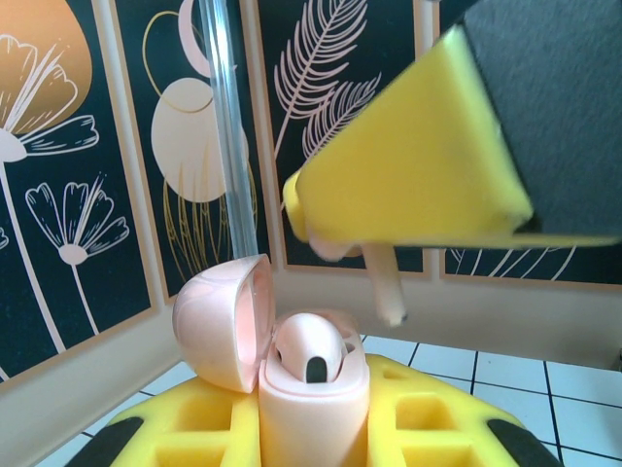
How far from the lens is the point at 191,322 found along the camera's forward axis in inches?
2.75

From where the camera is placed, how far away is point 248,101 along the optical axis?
32.84 inches

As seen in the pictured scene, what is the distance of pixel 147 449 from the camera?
56 mm

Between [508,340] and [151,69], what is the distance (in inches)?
32.14

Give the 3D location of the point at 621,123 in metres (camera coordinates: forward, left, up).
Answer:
(0.061, -0.050, 0.018)

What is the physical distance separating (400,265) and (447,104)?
2.388 feet

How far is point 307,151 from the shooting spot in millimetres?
802

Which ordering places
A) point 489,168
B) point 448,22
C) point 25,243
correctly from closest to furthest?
point 489,168
point 25,243
point 448,22

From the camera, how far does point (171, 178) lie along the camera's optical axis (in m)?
0.735

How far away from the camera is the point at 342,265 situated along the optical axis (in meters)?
0.828

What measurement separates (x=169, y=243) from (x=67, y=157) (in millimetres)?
234

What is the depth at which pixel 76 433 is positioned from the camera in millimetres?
549

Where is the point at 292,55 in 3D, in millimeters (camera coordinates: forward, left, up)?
(766, 34, 359)

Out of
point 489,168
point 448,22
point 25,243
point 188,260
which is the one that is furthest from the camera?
point 188,260

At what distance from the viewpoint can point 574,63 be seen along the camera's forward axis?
61 mm

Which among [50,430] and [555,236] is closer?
[555,236]

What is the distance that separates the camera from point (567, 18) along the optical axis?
6.1cm

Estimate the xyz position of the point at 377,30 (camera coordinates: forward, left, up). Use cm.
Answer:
(68.3, -12.2, 36.6)

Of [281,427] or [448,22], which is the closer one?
[281,427]

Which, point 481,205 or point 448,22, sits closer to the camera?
point 481,205

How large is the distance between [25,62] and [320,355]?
0.635 m

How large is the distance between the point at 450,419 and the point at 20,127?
623mm

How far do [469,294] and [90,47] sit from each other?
764 mm
